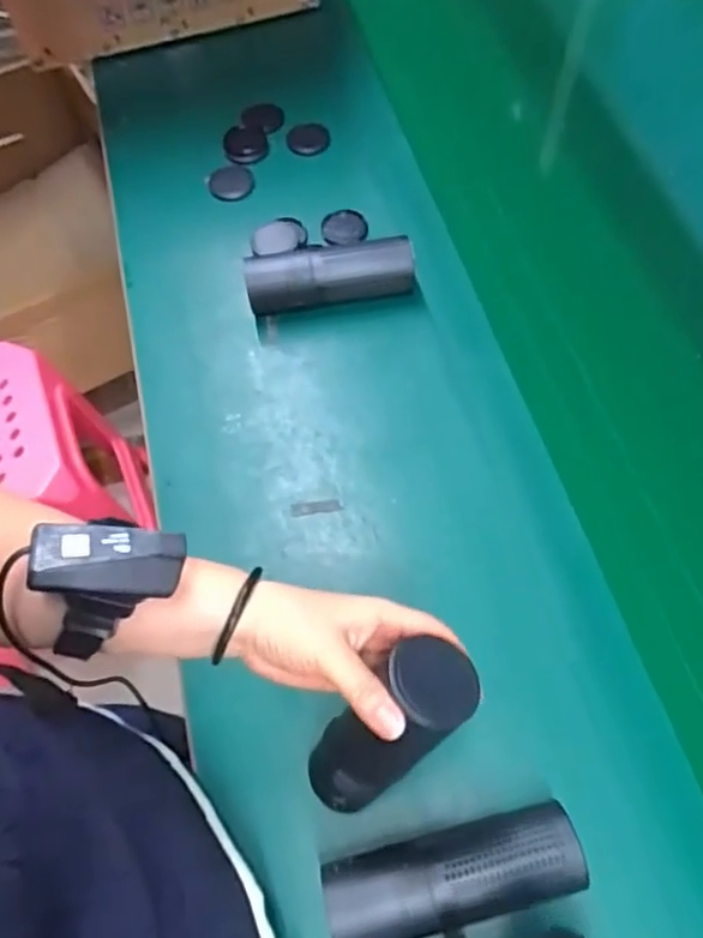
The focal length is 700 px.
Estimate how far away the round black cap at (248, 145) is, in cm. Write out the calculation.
Edges: (223, 145), (268, 145)
Actual size ~ 5.4 cm
Apparent size = 268 - 223 = 45 px
Depth = focal length * actual size / apparent size = 700 * 5.4 / 45 = 84.0 cm
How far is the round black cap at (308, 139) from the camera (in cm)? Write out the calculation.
Edges: (286, 140), (330, 140)
Actual size ~ 5.3 cm
Apparent size = 330 - 286 = 44 px
Depth = focal length * actual size / apparent size = 700 * 5.3 / 44 = 84.3 cm
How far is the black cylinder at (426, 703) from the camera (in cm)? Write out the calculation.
Edges: (312, 787), (465, 653)
Actual size ~ 12.6 cm
Apparent size = sqrt((465 - 312)**2 + (787 - 653)**2) = 203 px
Depth = focal length * actual size / apparent size = 700 * 12.6 / 203 = 43.4 cm
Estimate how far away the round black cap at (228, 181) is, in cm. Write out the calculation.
Edges: (207, 184), (254, 184)
Actual size ~ 5.4 cm
Apparent size = 254 - 207 = 47 px
Depth = focal length * actual size / apparent size = 700 * 5.4 / 47 = 80.4 cm
